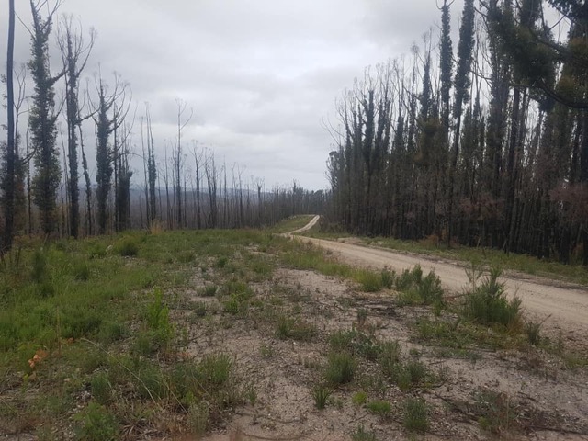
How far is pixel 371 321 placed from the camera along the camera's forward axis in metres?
7.06

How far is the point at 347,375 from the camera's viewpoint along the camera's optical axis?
4.77 m

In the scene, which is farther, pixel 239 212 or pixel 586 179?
pixel 239 212

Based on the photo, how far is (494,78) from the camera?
84.8 feet

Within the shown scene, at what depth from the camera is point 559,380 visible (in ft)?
15.9

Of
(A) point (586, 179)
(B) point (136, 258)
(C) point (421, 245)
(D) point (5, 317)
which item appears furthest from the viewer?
(C) point (421, 245)

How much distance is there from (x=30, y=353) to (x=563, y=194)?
59.2 feet

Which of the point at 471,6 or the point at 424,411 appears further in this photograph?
the point at 471,6

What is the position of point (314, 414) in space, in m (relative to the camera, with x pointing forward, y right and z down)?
(4.13, 0.19, 1.82)

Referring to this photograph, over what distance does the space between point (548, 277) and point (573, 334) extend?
7108 mm

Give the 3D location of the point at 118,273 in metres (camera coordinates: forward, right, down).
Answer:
(10.74, -4.28, 1.28)

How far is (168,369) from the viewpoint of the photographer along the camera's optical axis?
4883mm

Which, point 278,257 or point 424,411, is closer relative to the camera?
point 424,411

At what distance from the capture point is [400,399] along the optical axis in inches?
172

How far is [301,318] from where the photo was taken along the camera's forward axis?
709 centimetres

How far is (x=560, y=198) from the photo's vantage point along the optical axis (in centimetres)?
1748

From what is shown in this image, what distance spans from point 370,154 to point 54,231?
88.3 ft

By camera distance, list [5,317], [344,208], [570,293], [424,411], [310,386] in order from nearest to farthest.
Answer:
[424,411], [310,386], [5,317], [570,293], [344,208]

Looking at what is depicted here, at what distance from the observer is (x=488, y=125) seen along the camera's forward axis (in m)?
27.5

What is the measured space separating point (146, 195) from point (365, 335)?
4666 centimetres

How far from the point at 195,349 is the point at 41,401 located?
1.88 metres

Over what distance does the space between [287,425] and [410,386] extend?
1.43 metres

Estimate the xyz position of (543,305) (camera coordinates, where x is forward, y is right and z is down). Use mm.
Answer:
(8727, 4929, 1679)
